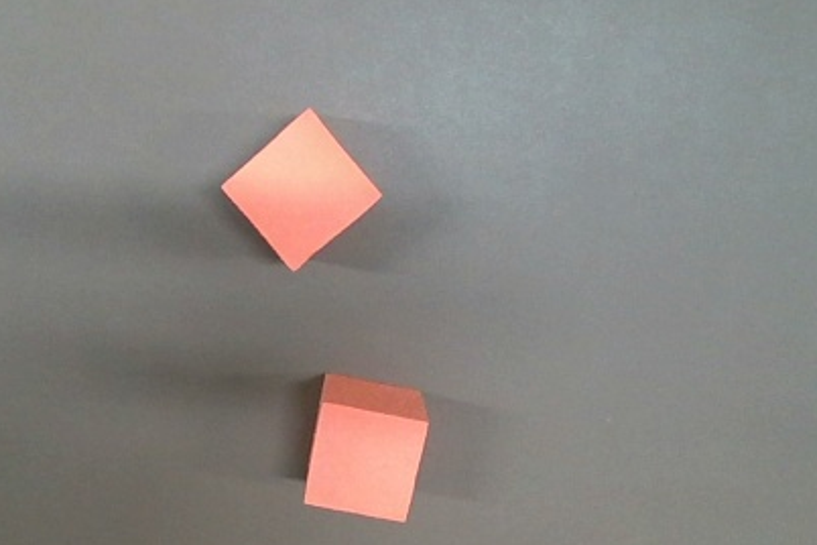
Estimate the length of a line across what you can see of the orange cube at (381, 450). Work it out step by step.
Actual size ≈ 5.9 cm
Endpoints: (313, 438), (419, 457)
Size in the image = √((419 - 313)² + (457 - 438)²) = 108 px
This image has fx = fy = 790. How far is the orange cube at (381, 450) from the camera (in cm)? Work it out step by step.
Depth = focal length × actual size / size in the image = 790 × 5.9 / 108 = 43.2 cm
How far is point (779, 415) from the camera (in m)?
0.477
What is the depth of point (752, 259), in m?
0.458
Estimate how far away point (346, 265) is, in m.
0.473
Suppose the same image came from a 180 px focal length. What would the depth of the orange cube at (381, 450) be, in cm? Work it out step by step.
Depth = focal length × actual size / size in the image = 180 × 5.9 / 108 = 9.8 cm
